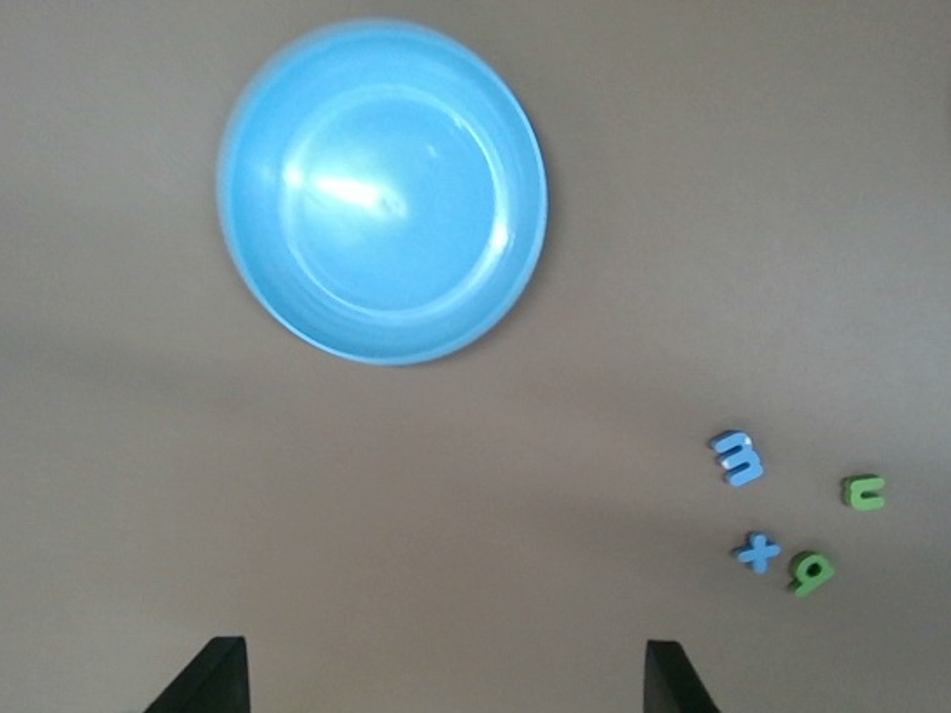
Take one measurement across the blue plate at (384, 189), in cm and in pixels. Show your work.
Real size ≈ 19.8 cm
Edge pixels: (219, 192), (545, 192)
Apparent size = 545 - 219 = 326 px
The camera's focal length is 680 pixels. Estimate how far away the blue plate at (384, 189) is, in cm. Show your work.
Distance = focal length * real size / apparent size = 680 * 19.8 / 326 = 41.3 cm
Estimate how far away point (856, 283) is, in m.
0.450
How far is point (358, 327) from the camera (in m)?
0.439
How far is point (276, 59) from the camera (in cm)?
41.5
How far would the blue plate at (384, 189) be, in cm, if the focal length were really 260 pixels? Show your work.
Distance = focal length * real size / apparent size = 260 * 19.8 / 326 = 15.8 cm
